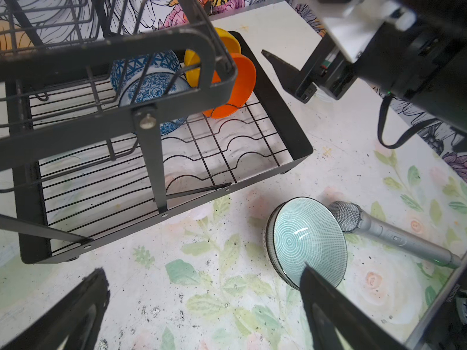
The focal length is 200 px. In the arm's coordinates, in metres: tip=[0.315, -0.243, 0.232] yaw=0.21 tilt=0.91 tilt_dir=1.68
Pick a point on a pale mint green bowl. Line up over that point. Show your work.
Pale mint green bowl: pixel (304, 236)
Spot straight below the gripper: (184, 273)
Offset right in the picture ≈ 0.184 m
Offset up in the picture ≈ 0.046 m
Picture right, in the arm's axes = (cos(yaw), sin(yaw)) = (cos(0.21), sin(0.21)) = (0.978, 0.208)
Picture up, in the arm's axes = (-sin(yaw), cos(yaw)) = (-0.208, 0.978)
Move = offset right * picture right + offset up * picture up = 0.184 * (0.978, 0.208) + 0.046 * (-0.208, 0.978) = (0.170, 0.083) m
Goal = tip + move = (0.315, -0.243) + (0.170, 0.083) = (0.485, -0.160) m
Length of the move = sqrt(0.170^2 + 0.083^2) = 0.189 m
Lined up before moving (within 0.02 m)? 0.189 >= 0.02, so no
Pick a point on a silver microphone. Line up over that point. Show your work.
Silver microphone: pixel (356, 221)
Spot straight below the gripper: (184, 273)
Offset right in the picture ≈ 0.270 m
Offset up in the picture ≈ 0.066 m
Picture right, in the arm's axes = (cos(yaw), sin(yaw)) = (cos(0.21), sin(0.21)) = (0.978, 0.208)
Picture up, in the arm's axes = (-sin(yaw), cos(yaw)) = (-0.208, 0.978)
Move = offset right * picture right + offset up * picture up = 0.270 * (0.978, 0.208) + 0.066 * (-0.208, 0.978) = (0.250, 0.121) m
Goal = tip + move = (0.315, -0.243) + (0.250, 0.121) = (0.565, -0.122) m
Length of the move = sqrt(0.250^2 + 0.121^2) = 0.278 m
Lined up before moving (within 0.02 m)? 0.278 >= 0.02, so no
